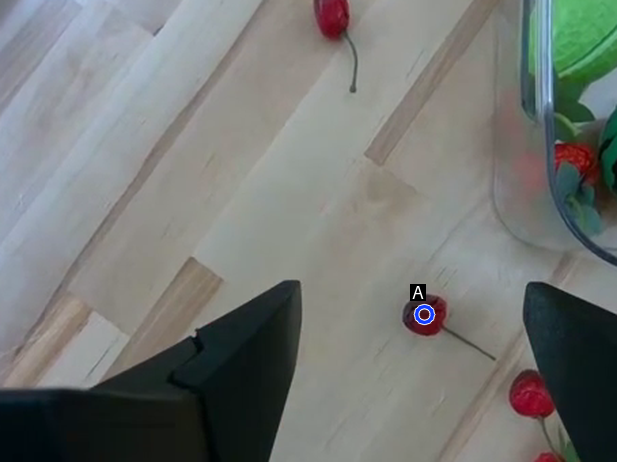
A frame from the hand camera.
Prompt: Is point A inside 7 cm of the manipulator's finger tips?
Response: no

